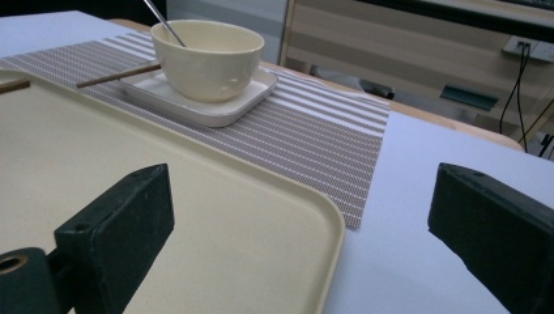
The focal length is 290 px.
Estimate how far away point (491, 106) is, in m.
1.211
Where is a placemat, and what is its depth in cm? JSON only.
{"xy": [309, 135], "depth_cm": 30.3}
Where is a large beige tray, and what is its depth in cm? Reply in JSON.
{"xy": [248, 255], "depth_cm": 17.3}
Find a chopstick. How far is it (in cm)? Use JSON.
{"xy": [120, 76], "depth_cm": 31.1}
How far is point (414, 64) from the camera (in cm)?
125.9
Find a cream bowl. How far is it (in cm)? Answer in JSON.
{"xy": [208, 68], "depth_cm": 27.3}
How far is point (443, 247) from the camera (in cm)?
20.4
